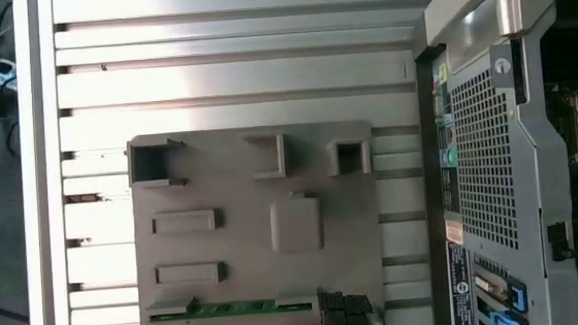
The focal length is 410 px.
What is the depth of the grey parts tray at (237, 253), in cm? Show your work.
Actual size ≈ 21.8 cm
Opposite edges: (135, 253), (380, 235)
Size in pixels = √((380 - 135)² + (253 - 235)²) = 246 px
Distance from the camera = focal length × actual size / size in pixels = 410 × 21.8 / 246 = 36.3 cm
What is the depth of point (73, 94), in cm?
37.2
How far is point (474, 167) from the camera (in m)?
0.288
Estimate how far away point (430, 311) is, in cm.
37.1
